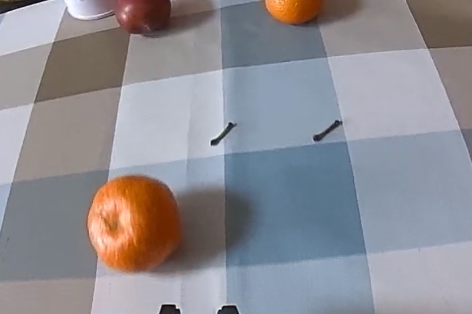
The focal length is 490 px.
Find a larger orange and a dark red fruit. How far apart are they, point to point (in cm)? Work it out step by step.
Larger orange: pixel (132, 218), depth ≈ 20.6 cm
Dark red fruit: pixel (143, 4), depth ≈ 29.9 cm
Offset in the image plane ≈ 13.3 cm
Depth offset = 29.9 − 20.6 = 9.3 cm
Straight-line distance = √(offset in the image plane² + depth offset²) = √(13.3² + 9.3²) = 16.2 cm
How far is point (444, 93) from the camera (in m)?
0.24
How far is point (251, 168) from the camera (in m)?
0.24
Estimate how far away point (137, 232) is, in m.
0.21
